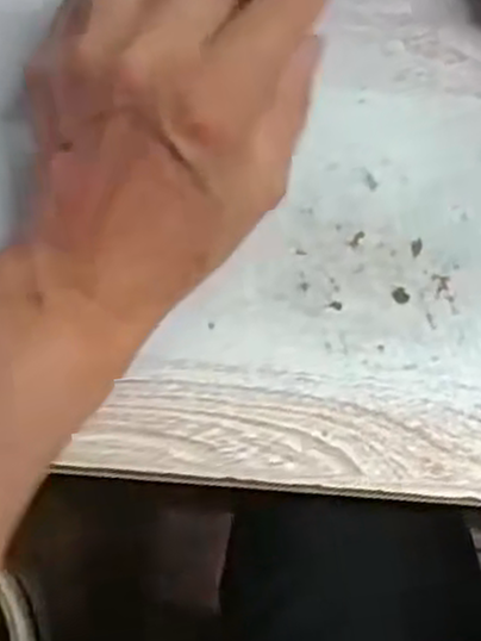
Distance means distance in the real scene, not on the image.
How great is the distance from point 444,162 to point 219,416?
0.451ft

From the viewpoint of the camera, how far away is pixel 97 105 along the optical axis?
29.9 cm

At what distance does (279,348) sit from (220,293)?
0.103 feet

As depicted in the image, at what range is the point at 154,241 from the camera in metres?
0.305

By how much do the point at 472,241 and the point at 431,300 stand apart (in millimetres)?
30

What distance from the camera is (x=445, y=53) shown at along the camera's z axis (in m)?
0.384

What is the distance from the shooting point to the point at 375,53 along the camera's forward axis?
1.256ft

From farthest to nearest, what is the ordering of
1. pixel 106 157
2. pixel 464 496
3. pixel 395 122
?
pixel 395 122
pixel 464 496
pixel 106 157

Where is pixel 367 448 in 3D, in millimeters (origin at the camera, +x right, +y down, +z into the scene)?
(48, 48, 347)

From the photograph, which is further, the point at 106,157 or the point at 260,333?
the point at 260,333

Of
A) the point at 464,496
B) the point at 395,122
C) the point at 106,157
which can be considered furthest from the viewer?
the point at 395,122

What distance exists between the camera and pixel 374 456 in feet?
1.135

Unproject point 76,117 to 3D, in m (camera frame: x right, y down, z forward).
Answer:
(-0.054, -0.067, 0.303)

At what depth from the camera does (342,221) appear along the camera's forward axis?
36.9 cm

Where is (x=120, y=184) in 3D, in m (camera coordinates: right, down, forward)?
(-0.039, -0.044, 0.298)

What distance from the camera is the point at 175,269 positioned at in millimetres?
312

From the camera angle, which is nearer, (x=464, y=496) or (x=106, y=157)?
(x=106, y=157)

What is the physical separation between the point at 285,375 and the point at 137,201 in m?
0.095

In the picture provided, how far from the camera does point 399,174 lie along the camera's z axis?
0.371 metres

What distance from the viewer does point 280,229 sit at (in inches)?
14.52

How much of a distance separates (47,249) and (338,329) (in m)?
0.117

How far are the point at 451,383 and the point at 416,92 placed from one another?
12.2 centimetres
